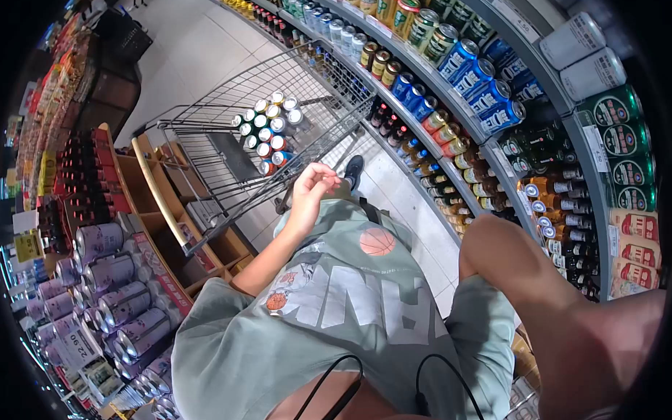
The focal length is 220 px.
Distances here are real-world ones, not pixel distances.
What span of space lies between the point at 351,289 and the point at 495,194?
2.439 feet

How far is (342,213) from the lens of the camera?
0.56 metres

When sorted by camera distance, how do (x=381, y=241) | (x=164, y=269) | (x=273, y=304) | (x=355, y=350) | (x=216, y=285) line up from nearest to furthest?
(x=355, y=350) < (x=273, y=304) < (x=216, y=285) < (x=381, y=241) < (x=164, y=269)

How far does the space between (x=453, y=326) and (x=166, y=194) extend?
4.512ft

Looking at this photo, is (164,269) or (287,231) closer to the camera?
(287,231)

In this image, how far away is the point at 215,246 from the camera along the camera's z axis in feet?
4.33

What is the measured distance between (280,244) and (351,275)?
0.451 feet

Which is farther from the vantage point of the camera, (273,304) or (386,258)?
(386,258)

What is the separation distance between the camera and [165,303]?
0.59m

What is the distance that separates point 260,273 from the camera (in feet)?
1.22

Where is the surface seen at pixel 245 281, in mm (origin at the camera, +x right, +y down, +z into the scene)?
(-167, 131, 372)

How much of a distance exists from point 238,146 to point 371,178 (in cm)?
86.8

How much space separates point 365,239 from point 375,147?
1.15 metres

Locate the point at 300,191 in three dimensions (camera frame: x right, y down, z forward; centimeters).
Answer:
(-5.9, -3.2, 36.6)

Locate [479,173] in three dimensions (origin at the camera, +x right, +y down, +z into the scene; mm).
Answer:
(564, -149, 741)

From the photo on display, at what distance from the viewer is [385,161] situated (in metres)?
1.44

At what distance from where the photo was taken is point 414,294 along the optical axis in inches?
10.86

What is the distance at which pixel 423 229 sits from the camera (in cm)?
144.2

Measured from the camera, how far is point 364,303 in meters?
0.26

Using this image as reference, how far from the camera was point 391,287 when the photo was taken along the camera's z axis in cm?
30.4

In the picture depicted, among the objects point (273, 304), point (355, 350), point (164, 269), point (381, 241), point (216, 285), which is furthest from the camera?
point (164, 269)

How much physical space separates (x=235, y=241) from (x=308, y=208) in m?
1.28

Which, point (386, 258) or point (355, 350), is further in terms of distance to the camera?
point (386, 258)
